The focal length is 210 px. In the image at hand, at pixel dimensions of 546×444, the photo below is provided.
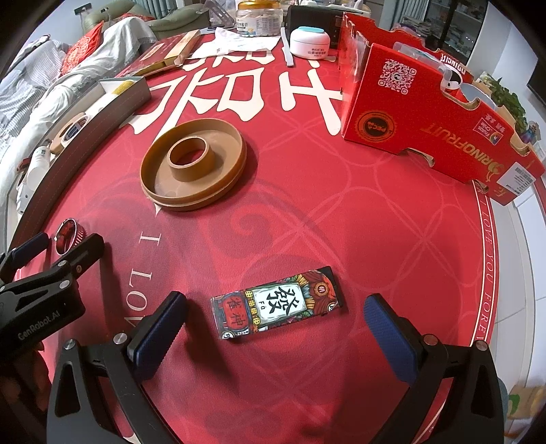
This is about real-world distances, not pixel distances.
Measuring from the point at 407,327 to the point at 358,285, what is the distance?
0.155 ft

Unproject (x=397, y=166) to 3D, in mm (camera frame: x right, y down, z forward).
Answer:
(104, -57, 152)

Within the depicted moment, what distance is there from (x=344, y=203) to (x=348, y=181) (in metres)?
0.021

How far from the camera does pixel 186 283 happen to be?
0.115 m

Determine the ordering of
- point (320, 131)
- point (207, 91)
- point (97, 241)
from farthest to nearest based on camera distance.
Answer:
point (207, 91), point (320, 131), point (97, 241)

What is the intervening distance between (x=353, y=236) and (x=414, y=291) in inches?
2.26

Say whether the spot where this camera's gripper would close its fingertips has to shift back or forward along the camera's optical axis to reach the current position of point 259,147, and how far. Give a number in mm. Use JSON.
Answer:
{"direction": "forward", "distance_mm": 27}

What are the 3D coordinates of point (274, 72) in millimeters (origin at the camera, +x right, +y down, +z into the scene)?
(-1, -209, 214)

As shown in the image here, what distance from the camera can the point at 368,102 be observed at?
11.8 centimetres

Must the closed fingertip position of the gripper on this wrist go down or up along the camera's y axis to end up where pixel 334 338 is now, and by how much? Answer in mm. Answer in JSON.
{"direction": "down", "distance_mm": 22}

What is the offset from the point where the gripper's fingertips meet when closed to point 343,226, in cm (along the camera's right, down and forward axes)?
(4.3, -4.1, 0.0)

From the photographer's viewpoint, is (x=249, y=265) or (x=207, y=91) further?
(x=207, y=91)

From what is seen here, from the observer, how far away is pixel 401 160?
0.510 ft

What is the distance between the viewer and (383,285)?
4.53 inches

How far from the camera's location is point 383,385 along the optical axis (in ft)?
0.296

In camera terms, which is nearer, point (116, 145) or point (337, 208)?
point (337, 208)

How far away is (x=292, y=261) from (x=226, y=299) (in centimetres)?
4.4

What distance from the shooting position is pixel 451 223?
0.434 feet

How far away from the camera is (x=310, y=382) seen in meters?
0.094

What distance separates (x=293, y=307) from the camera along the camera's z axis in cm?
10.1

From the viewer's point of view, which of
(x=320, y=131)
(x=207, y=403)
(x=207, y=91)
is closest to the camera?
(x=207, y=403)

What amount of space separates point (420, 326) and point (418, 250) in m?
0.053

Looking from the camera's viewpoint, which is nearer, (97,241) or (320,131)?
(97,241)

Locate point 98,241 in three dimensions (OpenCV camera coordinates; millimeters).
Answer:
(-128, 6, 113)

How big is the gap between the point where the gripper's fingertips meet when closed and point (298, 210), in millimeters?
53

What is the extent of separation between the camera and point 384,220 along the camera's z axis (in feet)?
0.433

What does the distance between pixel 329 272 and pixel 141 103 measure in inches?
11.36
